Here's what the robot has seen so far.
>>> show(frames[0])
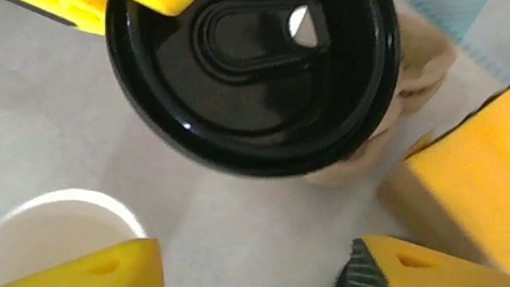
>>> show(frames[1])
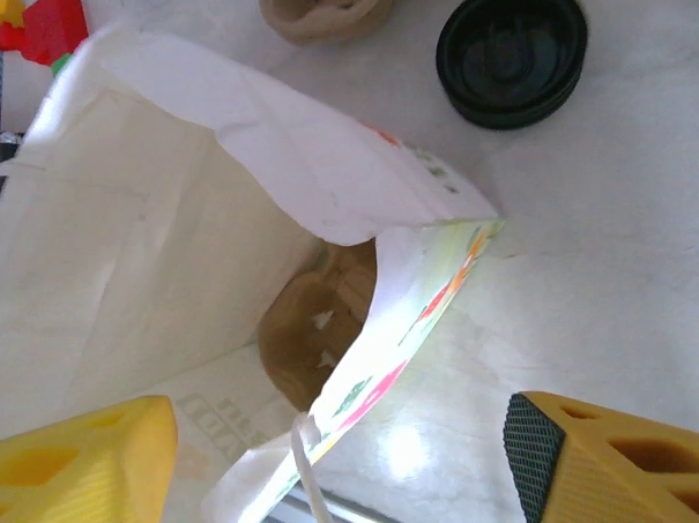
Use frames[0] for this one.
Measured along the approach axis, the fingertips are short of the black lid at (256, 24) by 8.6 centimeters.
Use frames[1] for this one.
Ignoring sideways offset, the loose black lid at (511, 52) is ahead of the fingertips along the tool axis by 25.8 centimeters.
